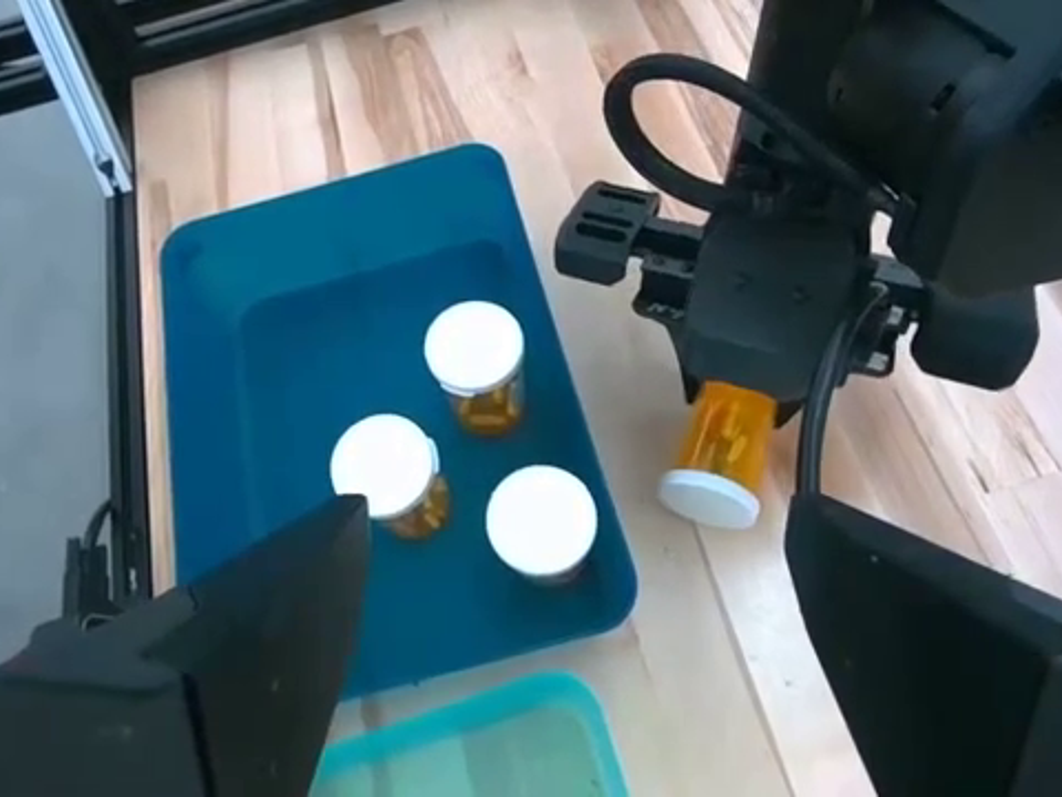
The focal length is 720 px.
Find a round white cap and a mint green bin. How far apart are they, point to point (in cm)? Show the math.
Round white cap: pixel (538, 505), depth ≈ 29.1 cm
Mint green bin: pixel (514, 742), depth ≈ 32.0 cm
Gap across the image ≈ 11.1 cm
Depth gap = 32.0 - 29.1 = 2.9 cm
Total distance = √(gap across the image² + depth gap²) = √(11.1² + 2.9²) = 11.5 cm
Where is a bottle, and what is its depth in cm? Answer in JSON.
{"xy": [386, 452], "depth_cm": 30.7}
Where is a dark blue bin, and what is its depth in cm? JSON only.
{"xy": [313, 277], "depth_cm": 43.3}
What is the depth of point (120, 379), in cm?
42.7
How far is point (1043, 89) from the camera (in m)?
0.148
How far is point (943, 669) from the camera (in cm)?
7.3
